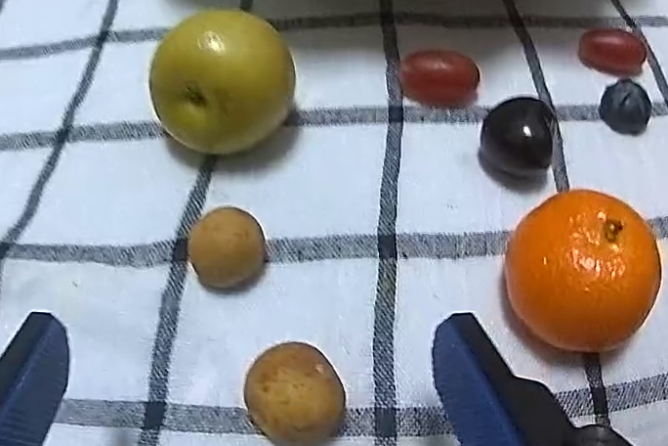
Estimate the green apple's real width, not how big it looks in the image.
1. 0.046 meters
2. 0.067 meters
1
open gripper how much for the small brown fruit near column 227, row 250?
1. 0.022 meters
2. 0.048 meters
1
Between the small brown fruit near column 227, row 250 and the green apple near column 221, row 74, what's the distance?
1. 0.161 meters
2. 0.111 meters
3. 0.076 meters
4. 0.052 meters
4
